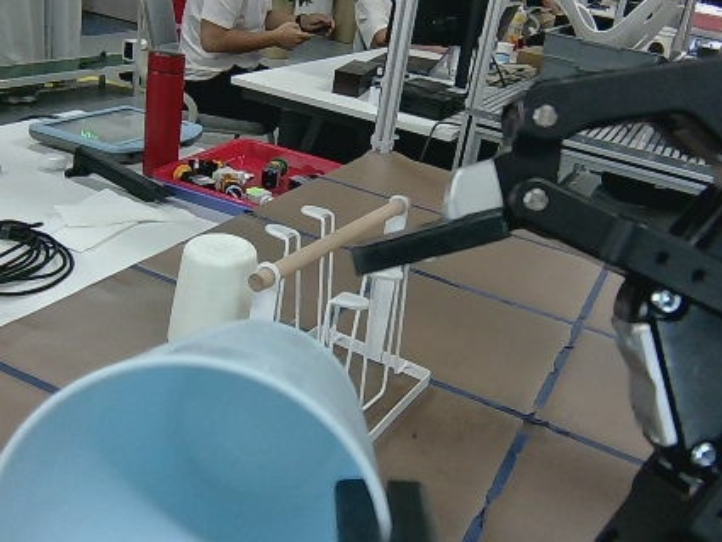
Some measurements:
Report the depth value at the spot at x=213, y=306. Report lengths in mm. 602mm
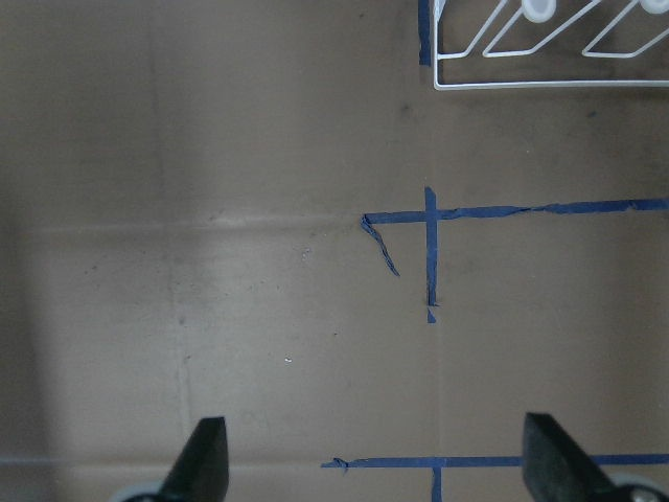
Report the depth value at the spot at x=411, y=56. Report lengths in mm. 434mm
